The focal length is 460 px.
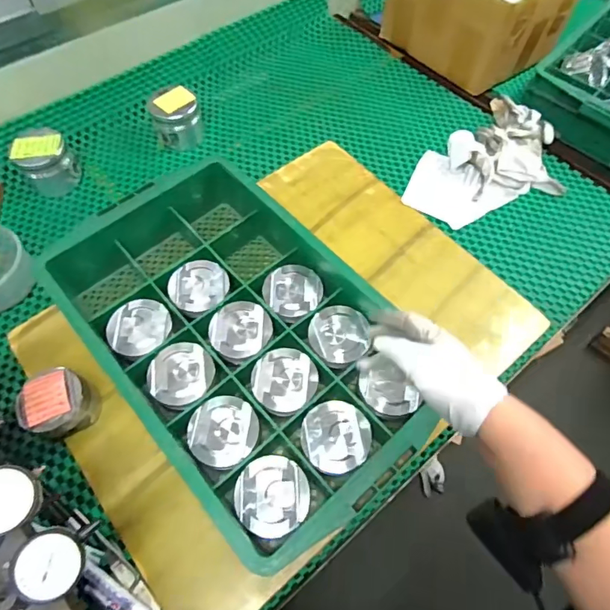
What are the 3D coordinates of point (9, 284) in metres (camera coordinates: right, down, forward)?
(-0.447, -0.031, 0.692)

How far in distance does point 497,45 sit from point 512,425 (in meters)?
0.853

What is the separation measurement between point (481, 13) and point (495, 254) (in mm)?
489

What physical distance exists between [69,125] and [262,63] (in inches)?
17.07

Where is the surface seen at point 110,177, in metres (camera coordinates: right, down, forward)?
(-0.363, -0.238, 0.856)

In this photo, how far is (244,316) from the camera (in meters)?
0.623

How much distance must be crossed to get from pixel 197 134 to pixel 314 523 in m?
0.729

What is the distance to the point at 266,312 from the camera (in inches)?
24.64

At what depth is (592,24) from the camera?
1.017 metres

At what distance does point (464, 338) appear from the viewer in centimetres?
68.8

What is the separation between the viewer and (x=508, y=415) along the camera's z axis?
362 millimetres

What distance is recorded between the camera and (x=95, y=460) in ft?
1.963

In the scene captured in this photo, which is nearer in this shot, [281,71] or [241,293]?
[241,293]

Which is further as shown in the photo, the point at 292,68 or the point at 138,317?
the point at 292,68

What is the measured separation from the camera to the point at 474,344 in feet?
2.215

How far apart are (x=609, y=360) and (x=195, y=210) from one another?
147.6 cm

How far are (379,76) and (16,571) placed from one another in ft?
3.462

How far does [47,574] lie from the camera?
38.3cm

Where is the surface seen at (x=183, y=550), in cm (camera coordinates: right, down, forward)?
(-14.5, 29.2, 54.5)

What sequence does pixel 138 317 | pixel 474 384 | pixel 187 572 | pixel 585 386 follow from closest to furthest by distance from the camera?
pixel 474 384
pixel 187 572
pixel 138 317
pixel 585 386

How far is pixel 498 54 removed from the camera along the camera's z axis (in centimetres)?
93.7

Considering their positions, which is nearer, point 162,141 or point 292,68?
point 162,141

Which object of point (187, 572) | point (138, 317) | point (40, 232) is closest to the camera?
point (187, 572)
